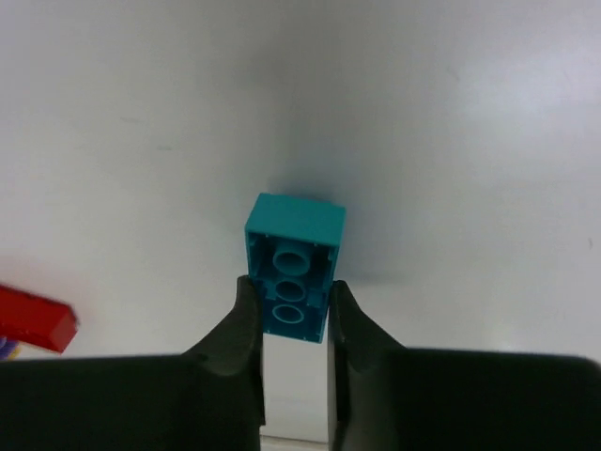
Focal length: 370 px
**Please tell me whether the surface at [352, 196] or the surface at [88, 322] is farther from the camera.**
surface at [88, 322]

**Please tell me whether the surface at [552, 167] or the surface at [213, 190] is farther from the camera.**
surface at [213, 190]

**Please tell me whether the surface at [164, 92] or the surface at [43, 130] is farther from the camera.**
surface at [43, 130]

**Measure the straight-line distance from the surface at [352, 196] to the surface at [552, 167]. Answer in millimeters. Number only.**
63

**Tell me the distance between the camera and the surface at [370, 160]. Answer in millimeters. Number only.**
122

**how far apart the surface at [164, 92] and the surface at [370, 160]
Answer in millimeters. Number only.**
71

